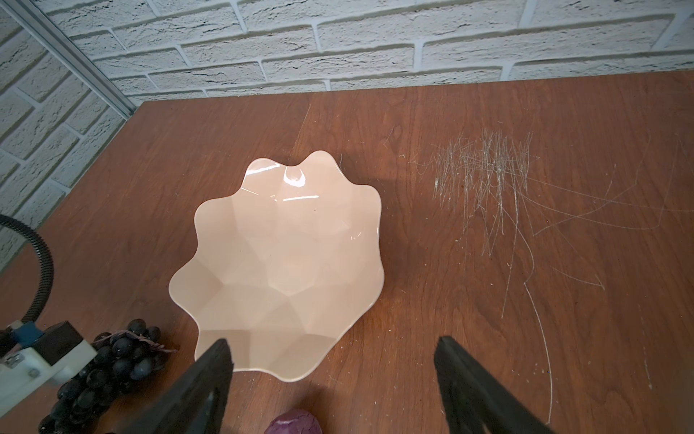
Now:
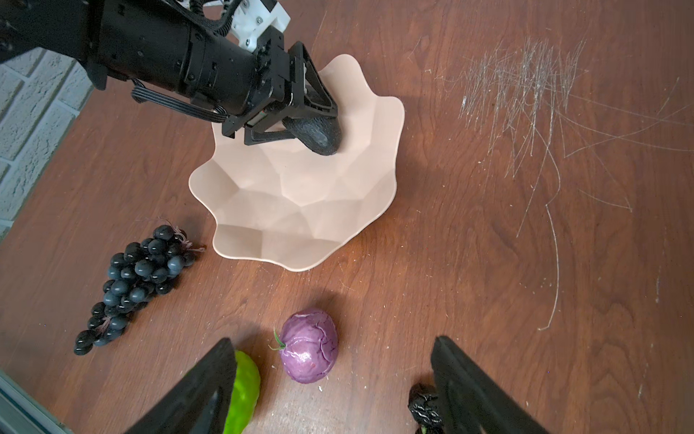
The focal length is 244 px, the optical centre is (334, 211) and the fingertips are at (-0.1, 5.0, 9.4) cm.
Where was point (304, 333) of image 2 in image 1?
out of view
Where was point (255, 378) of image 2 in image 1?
out of view
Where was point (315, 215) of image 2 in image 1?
[305, 305]
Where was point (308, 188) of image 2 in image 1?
[295, 276]
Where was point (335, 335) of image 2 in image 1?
out of view
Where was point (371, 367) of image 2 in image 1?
out of view
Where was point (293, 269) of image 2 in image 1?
[286, 379]
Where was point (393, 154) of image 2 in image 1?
[375, 237]
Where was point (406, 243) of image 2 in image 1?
[393, 326]
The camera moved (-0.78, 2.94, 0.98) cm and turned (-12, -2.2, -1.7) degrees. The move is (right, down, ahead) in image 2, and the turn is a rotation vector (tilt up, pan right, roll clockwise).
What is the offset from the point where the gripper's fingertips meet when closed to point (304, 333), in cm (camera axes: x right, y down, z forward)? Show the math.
Same point in image 1: out of view, so can't triangulate
Depth by eye ≈ 22.4 cm
Right of the camera ≈ -2.8 cm
Down from the camera ≈ 10.5 cm
Offset = (right, down, depth) − fingertips = (-2.8, 10.5, 22.4) − (-0.1, 5.0, 9.4) = (-2.7, 5.5, 13.0) cm
Between the fingers? no
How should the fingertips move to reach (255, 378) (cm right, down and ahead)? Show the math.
Same point in image 1: out of view, so can't triangulate
Depth by eye ≈ 24.7 cm
Right of the camera ≈ -8.0 cm
Down from the camera ≈ 15.8 cm
Offset = (right, down, depth) − fingertips = (-8.0, 15.8, 24.7) − (-0.1, 5.0, 9.4) = (-7.9, 10.8, 15.3) cm
Between the fingers? no
